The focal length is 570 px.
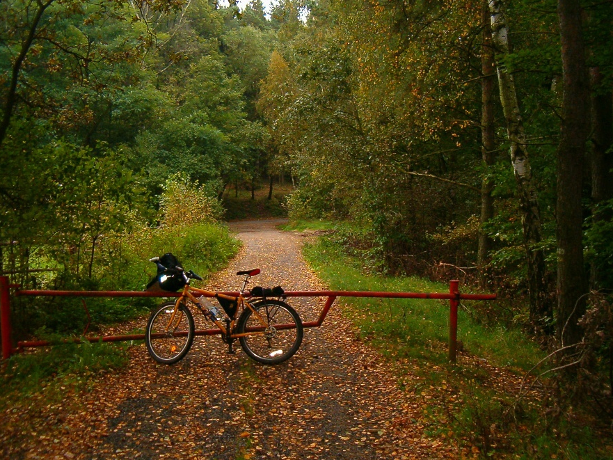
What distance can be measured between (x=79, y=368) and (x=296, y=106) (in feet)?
46.3

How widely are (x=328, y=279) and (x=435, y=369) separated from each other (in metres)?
6.84

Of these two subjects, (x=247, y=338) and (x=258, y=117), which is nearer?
(x=247, y=338)

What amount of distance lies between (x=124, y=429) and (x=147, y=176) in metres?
25.7

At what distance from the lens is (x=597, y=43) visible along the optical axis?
23.4 ft

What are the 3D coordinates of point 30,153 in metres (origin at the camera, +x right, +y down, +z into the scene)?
(-3.72, -1.03, 7.65)

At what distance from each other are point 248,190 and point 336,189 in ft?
134

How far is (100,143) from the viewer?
9210 millimetres

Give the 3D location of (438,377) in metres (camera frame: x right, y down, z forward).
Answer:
(1.44, 1.62, 6.17)

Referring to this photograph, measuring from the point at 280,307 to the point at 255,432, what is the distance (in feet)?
6.25

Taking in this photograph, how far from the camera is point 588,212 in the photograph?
7919 millimetres

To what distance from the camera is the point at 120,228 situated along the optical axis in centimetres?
859

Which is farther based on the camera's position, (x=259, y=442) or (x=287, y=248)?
(x=287, y=248)

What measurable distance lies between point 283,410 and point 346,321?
381 centimetres

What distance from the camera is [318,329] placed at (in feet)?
28.2

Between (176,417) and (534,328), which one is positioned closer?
(176,417)

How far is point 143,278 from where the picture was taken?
35.6 feet

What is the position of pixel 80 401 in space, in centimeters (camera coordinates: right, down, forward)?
(-223, 169, 555)

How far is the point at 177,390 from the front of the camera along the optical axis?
5.91 metres

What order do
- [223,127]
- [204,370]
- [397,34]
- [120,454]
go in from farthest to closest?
[223,127] → [397,34] → [204,370] → [120,454]

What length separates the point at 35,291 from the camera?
6.51 m

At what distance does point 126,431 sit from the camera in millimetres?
4966

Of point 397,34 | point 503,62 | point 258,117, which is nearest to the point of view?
point 503,62
